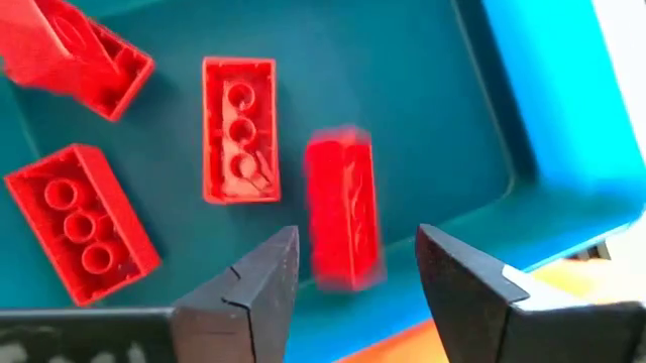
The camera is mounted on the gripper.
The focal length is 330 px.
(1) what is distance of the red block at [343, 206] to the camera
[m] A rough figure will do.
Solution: 0.14
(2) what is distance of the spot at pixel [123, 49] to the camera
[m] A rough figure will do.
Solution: 0.14
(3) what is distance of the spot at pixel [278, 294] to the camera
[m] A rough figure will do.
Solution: 0.08
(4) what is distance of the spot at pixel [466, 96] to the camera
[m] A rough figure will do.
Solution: 0.19
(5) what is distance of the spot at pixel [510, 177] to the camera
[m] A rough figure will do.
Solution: 0.20
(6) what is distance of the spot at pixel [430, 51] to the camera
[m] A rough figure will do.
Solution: 0.19
